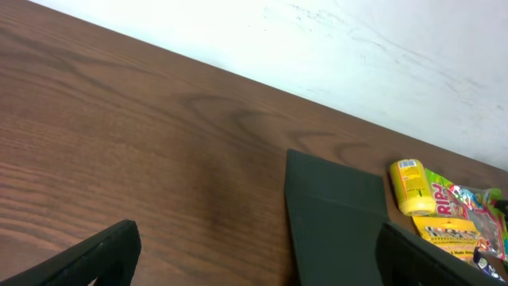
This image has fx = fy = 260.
So is the yellow roll at <413, 194> left of the fingers, or right of them?
From what I can see, right.
How much more forward travel do the fingers need to be level with the yellow roll at <413, 194>? Answer in centimeters.
28.9 cm along the approach axis.
